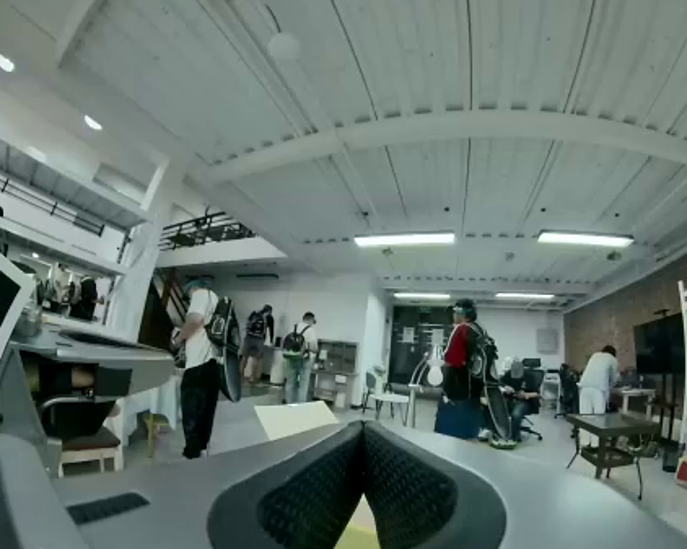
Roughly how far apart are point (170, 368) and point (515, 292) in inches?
215.99

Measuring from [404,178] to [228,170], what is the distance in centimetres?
183.5

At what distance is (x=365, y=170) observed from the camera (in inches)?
95.93

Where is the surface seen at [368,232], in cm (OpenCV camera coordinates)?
(37.1, -63.7, 366.0)

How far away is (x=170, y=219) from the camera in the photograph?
6.965 metres

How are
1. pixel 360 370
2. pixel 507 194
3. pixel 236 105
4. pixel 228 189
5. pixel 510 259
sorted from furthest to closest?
pixel 360 370, pixel 510 259, pixel 228 189, pixel 507 194, pixel 236 105

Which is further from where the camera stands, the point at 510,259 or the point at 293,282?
the point at 293,282

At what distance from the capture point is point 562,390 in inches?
136.13

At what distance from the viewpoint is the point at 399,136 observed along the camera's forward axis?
5.785 ft

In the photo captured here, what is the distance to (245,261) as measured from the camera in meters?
4.997

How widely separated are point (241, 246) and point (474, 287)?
4910 millimetres

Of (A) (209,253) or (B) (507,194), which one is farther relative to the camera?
(A) (209,253)

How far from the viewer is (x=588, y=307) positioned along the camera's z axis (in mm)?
3799

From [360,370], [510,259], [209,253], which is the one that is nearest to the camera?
[510,259]

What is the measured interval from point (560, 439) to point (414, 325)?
3.731 metres

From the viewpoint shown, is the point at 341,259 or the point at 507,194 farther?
the point at 341,259

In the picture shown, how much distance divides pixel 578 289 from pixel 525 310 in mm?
1312

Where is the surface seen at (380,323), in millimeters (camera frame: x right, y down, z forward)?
(809, 1081, 5333)

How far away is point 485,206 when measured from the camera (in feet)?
8.408

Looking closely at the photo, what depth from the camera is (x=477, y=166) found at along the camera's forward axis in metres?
2.067

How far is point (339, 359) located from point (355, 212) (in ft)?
9.063

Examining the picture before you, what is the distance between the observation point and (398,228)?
344.4 cm

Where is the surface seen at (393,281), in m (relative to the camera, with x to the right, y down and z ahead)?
(1.119, 0.138, 5.484)
